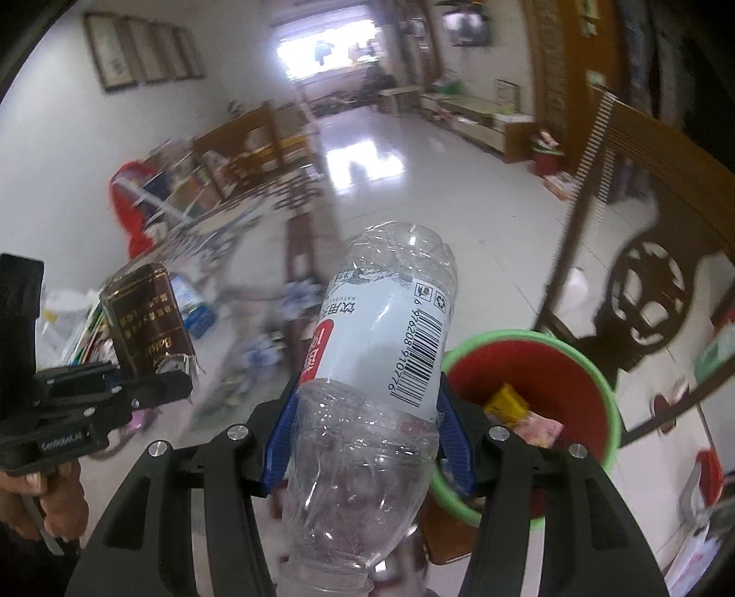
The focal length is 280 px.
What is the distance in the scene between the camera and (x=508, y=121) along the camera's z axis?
1.704 m

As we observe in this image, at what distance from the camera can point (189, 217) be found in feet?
3.532

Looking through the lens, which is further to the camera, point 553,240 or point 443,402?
point 553,240

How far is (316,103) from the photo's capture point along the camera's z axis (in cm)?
415.7

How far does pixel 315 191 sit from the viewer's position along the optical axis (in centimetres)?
54.4

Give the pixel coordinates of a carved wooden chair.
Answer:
(653, 285)

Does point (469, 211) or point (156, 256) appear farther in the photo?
point (469, 211)

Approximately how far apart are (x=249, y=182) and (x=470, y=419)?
1.330 meters

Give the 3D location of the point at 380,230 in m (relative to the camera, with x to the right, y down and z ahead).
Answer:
(0.006, -0.036, 0.127)

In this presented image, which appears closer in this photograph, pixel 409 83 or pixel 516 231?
pixel 516 231

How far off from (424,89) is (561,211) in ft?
10.768

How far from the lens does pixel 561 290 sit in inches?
18.59

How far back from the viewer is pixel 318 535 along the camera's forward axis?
0.240 ft

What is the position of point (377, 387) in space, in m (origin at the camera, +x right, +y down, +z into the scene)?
(0.003, 0.024, 0.086)

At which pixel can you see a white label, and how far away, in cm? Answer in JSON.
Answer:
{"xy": [377, 368], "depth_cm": 8.8}

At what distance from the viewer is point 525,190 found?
1657 mm

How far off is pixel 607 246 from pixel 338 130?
3839 mm

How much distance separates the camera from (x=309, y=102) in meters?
4.085

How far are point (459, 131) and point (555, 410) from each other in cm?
299.1
